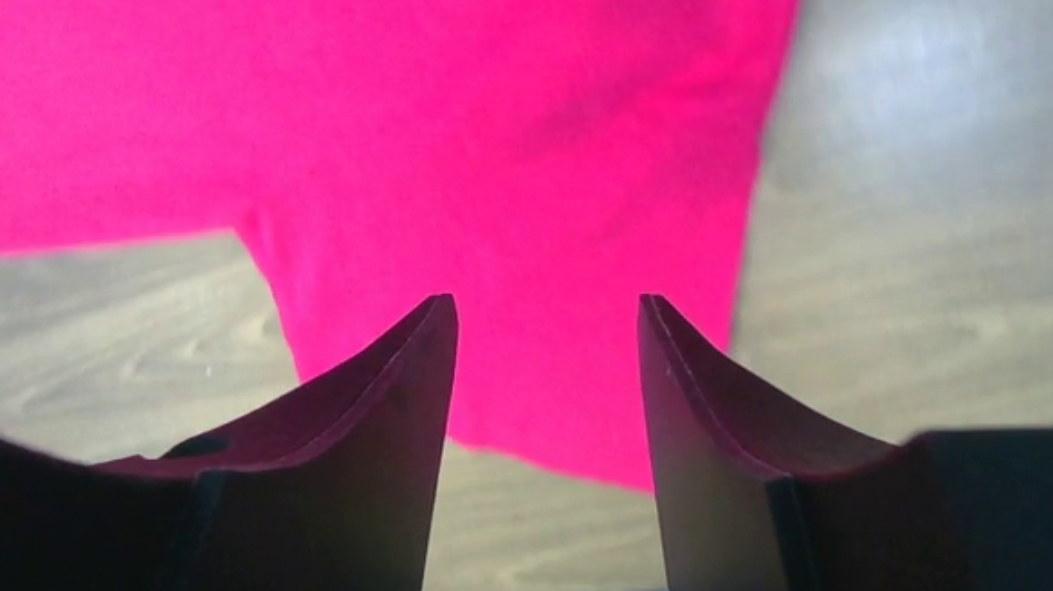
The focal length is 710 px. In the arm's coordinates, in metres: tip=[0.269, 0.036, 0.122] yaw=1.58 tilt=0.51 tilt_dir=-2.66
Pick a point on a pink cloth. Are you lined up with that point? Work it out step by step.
Pink cloth: at (430, 35)
Going straight down, the gripper lands at: (633, 146)
Gap right in the image ≈ -0.072 m
Gap up in the image ≈ 0.037 m
Image right, in the arm's axes = (cos(yaw), sin(yaw)) = (cos(1.58), sin(1.58)) = (-0.009, 1.000)
Image up, in the arm's axes = (-sin(yaw), cos(yaw)) = (-1.000, -0.009)
Move = gap right × image right + gap up × image up = -0.072 × (-0.009, 1.000) + 0.037 × (-1.000, -0.009) = (-0.036, -0.072) m
New position = tip + move = (0.269, 0.036) + (-0.036, -0.072) = (0.233, -0.036) m
Length of the move = √((-0.036)² + (-0.072)²) = 0.080 m
Lined up (within 0.02 m)? 0.080 ≥ 0.02, so no
